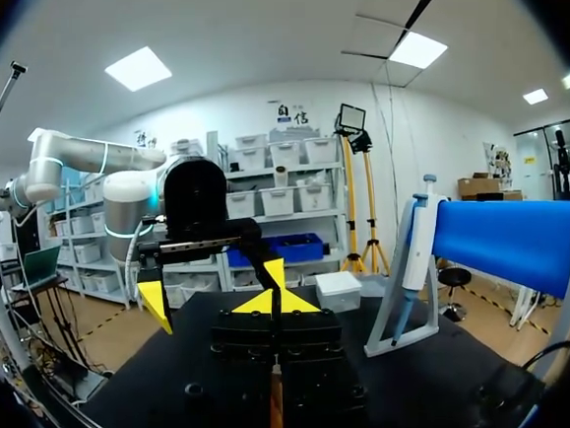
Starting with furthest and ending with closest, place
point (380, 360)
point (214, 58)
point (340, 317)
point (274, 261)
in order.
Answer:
1. point (214, 58)
2. point (340, 317)
3. point (380, 360)
4. point (274, 261)

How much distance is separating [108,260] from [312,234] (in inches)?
112.32

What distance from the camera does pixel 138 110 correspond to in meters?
2.178

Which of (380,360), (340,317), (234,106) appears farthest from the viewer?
(234,106)

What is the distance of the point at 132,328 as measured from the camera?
4.578 feet

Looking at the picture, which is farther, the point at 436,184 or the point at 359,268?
the point at 436,184

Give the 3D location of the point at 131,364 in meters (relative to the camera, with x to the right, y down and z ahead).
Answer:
(-0.307, 0.303, 0.246)

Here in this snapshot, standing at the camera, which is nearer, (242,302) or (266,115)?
(242,302)

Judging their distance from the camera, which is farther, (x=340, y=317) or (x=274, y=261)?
(x=340, y=317)

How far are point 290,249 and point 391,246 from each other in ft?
4.780

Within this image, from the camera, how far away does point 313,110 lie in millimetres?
2306

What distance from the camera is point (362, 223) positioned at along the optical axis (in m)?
2.322

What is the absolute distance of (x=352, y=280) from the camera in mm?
513

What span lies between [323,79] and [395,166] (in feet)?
4.792

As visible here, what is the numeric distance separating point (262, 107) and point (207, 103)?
2.426 feet

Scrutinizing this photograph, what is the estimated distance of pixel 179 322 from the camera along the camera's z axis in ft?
1.481

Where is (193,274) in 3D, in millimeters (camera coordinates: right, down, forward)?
(-1047, 693, 2149)

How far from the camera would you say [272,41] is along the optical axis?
1511 millimetres

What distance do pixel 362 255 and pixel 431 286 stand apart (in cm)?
179.2

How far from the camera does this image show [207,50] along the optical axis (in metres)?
1.474

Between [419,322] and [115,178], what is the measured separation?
65.3 cm

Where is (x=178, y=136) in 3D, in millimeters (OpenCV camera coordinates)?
(-1360, -1004, 2295)

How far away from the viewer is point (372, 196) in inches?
75.65
